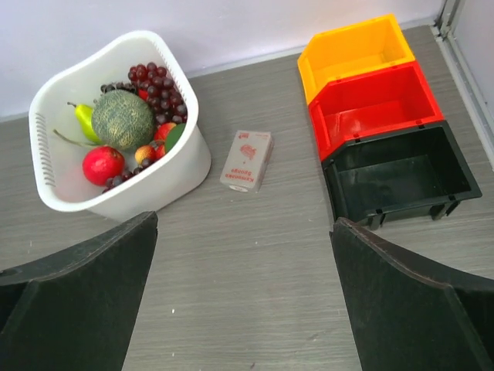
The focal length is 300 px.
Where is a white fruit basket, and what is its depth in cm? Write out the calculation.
Pixel: (64, 188)
Opposite edges: (36, 183), (193, 91)
Span in the image = sqrt((193 - 36)^2 + (183 - 91)^2) = 182 px
Physical span ≈ 28.8 cm
Distance from the camera = focal length * physical span / span in the image = 300 * 28.8 / 182 = 47.5 cm
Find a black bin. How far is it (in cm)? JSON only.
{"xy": [409, 173], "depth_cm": 47.8}
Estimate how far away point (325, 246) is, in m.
0.467
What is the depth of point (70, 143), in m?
0.601
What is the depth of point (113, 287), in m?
0.103
